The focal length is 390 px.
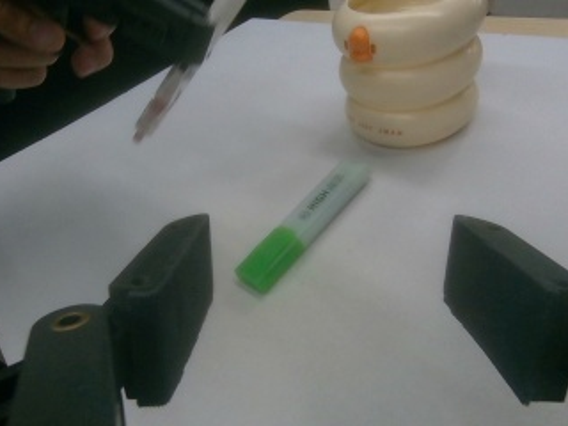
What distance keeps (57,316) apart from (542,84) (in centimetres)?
37.3

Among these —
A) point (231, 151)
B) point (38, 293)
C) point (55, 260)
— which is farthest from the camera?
point (231, 151)

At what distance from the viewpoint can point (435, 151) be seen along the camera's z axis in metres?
0.28

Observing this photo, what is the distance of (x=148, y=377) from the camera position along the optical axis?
0.236ft

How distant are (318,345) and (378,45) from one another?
0.18 m

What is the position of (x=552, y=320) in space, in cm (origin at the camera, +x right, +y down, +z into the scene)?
(4.8, 1.9, 6.7)

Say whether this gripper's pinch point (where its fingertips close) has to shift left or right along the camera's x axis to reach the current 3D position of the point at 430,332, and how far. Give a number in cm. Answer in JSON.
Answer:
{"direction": "right", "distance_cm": 6.0}

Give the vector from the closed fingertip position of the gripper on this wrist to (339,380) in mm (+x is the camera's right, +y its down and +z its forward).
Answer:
(15, 73, 70)

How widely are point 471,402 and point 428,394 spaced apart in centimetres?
1.7

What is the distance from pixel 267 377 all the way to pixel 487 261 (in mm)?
142

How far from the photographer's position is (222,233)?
10.89 inches

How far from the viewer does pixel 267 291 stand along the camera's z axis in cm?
23.0

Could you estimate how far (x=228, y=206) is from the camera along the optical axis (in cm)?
29.7

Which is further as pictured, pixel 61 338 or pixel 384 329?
pixel 384 329

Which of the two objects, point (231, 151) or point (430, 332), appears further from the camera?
point (231, 151)

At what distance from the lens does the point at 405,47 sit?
0.24 m

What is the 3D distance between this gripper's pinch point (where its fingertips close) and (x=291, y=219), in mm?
137

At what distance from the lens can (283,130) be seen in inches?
14.08

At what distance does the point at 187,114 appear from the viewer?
430 mm

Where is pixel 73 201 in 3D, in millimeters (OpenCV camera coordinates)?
(-192, -11, 356)

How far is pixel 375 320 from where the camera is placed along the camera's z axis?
200 millimetres

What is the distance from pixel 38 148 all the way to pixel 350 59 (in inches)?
15.23

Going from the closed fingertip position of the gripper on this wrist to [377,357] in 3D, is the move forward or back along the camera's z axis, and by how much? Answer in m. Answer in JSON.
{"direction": "forward", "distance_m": 0.074}

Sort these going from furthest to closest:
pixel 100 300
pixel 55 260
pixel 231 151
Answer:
1. pixel 231 151
2. pixel 55 260
3. pixel 100 300

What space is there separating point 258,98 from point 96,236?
0.702 ft

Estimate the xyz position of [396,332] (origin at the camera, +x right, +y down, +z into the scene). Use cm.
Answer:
(5.7, 6.0, 19.2)

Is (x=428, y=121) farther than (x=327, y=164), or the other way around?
(x=327, y=164)
